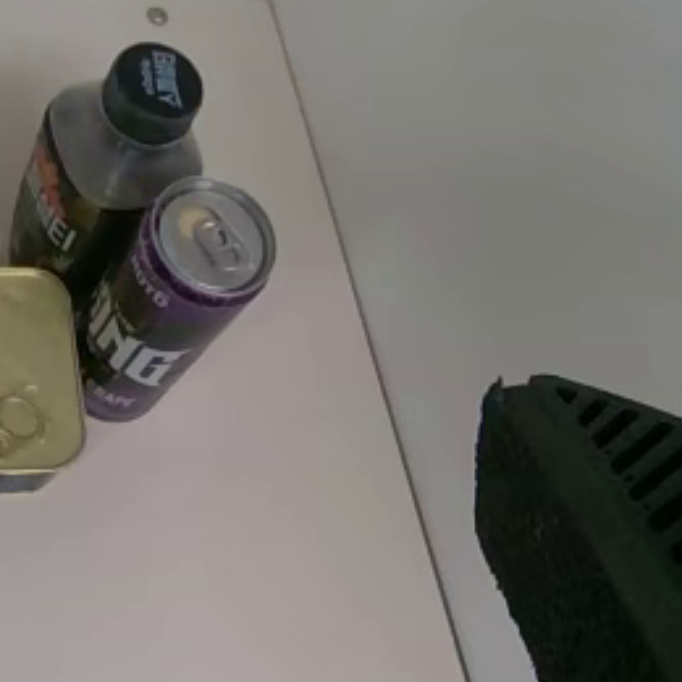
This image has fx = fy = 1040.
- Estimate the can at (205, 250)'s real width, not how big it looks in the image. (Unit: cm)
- 4.9 cm
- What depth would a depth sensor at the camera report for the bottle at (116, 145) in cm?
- 43.3 cm
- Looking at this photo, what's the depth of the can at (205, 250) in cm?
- 41.3 cm
